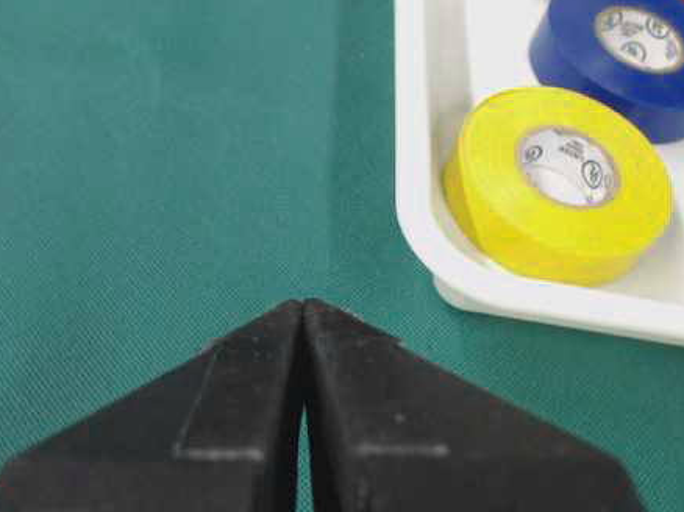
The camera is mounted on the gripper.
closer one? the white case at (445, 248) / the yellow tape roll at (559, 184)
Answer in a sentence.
The white case is closer to the camera.
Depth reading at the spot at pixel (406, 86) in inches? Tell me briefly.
Close to 12.1 in.
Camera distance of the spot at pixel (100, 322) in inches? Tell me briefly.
Estimated at 10.8 in.
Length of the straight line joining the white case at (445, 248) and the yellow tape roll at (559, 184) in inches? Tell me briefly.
Estimated: 2.4 in.
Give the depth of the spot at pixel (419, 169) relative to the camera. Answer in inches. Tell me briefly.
Estimated at 11.3 in.
